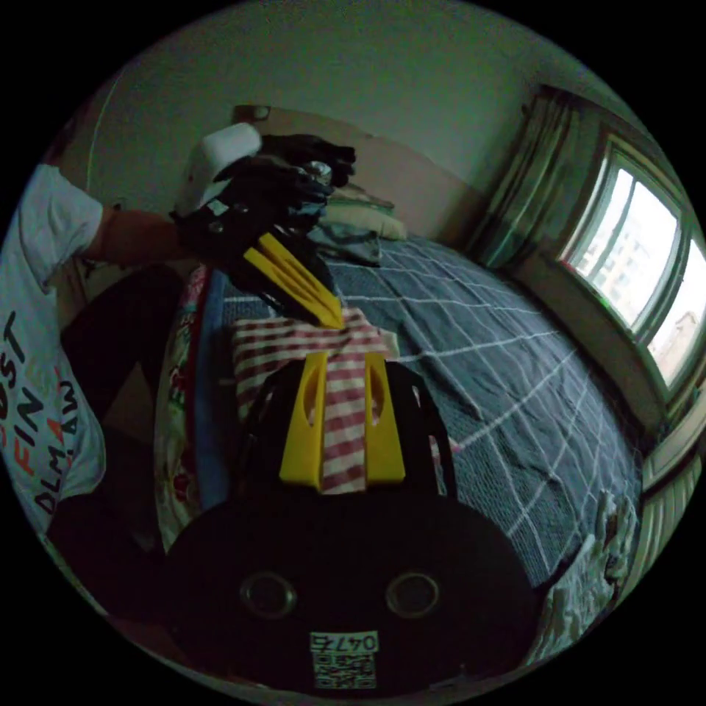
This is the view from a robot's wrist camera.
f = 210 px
### Which is nearer to the camera, would you say: the spot at pixel 212,346 or the spot at pixel 323,219?
the spot at pixel 212,346

### Estimate how far the spot at pixel 511,449 lies from the spot at pixel 414,176 in the physical scene. (in centimetres) Round it.
157 centimetres

### From where the camera sits, does the spot at pixel 197,286 lie nearer than the spot at pixel 374,202?
yes

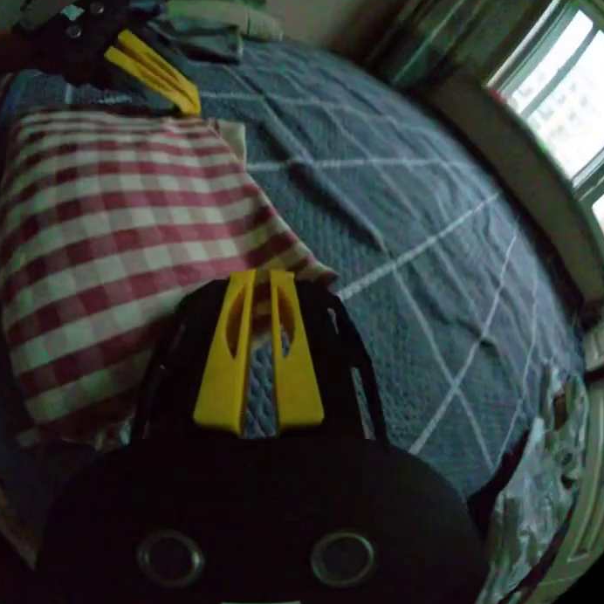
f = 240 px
### Which is nearer to the camera, would you say: the spot at pixel 360,180 or the spot at pixel 453,172?
the spot at pixel 360,180

### Estimate how far the spot at pixel 440,113 lies from the spot at pixel 360,180 in the physical scene. (in centimetres) Round it.
159 centimetres

### From where the camera sits, does the spot at pixel 290,195 lie nearer than the spot at pixel 314,71?
yes

